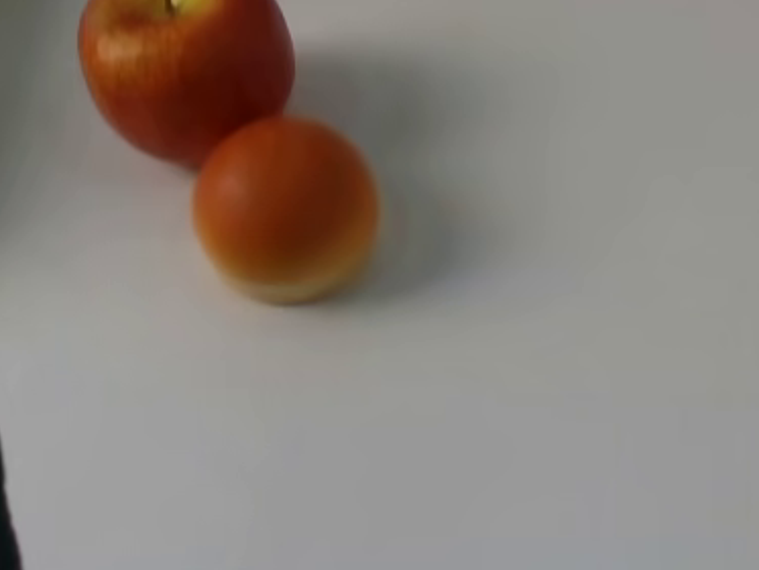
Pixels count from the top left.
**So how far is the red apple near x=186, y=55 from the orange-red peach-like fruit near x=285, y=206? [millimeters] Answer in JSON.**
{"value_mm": 69}

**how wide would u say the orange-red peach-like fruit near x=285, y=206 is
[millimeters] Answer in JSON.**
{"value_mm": 64}

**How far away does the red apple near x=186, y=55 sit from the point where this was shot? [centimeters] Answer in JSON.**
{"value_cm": 43.4}

